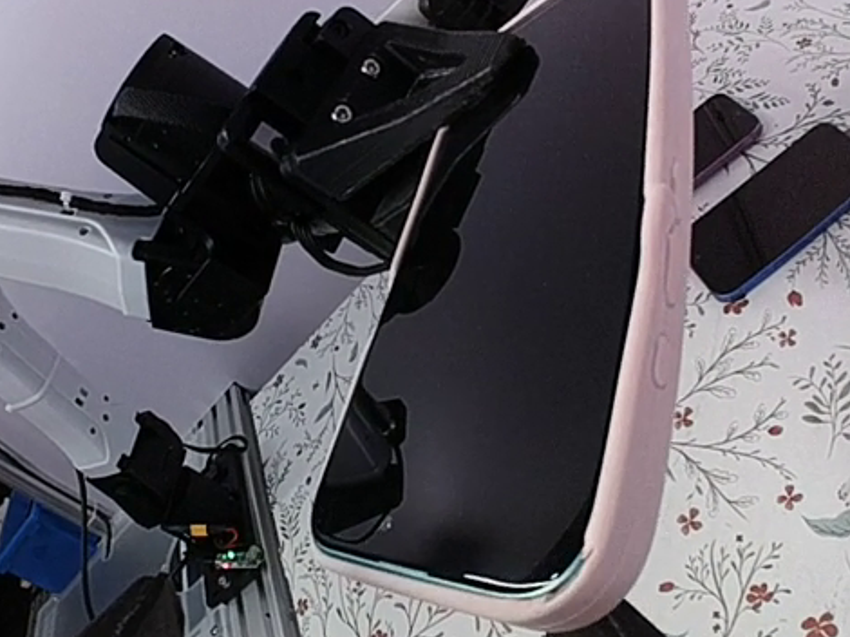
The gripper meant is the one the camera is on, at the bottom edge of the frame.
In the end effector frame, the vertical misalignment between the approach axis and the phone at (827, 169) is 2.7 centimetres up.
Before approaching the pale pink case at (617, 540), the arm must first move 2.8 centimetres right and 3.6 centimetres up.
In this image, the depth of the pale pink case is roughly 6.1 centimetres.
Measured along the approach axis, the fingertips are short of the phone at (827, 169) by 24.6 centimetres.
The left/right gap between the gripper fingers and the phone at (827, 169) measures 30.0 centimetres right.
